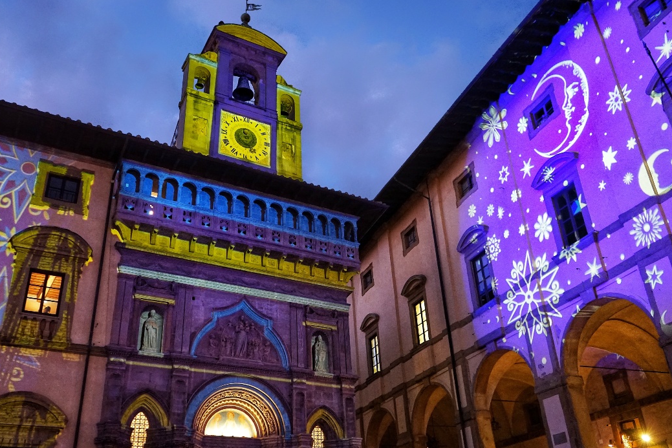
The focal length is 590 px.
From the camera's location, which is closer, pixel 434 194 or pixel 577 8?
pixel 577 8

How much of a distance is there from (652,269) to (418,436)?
1133 cm

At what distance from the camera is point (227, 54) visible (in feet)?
80.5

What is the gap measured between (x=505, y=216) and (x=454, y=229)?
294 centimetres

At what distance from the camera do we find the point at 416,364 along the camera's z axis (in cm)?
2359

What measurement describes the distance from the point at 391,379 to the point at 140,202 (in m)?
13.1

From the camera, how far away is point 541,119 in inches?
773

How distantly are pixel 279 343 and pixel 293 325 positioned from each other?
82 cm

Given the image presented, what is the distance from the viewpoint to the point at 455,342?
70.9ft

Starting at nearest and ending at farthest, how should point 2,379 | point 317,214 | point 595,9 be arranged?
point 2,379 → point 595,9 → point 317,214

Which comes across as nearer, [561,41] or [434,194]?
[561,41]

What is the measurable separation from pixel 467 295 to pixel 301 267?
20.1 ft

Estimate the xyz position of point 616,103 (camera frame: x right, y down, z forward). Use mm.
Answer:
(7679, -3309, 16578)

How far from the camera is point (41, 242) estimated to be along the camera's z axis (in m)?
16.8

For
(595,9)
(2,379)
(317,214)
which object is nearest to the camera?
(2,379)

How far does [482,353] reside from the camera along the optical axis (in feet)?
66.2

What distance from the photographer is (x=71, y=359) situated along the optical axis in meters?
15.7

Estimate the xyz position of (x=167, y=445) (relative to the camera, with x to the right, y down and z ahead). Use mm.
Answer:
(-4533, 5939, 15714)

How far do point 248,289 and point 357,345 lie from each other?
11.3 metres

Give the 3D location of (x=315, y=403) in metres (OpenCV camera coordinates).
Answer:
(-0.64, 5.69, 18.74)

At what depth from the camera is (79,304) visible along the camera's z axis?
16.5m

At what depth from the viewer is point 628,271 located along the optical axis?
50.7 feet

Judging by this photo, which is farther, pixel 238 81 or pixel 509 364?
pixel 238 81
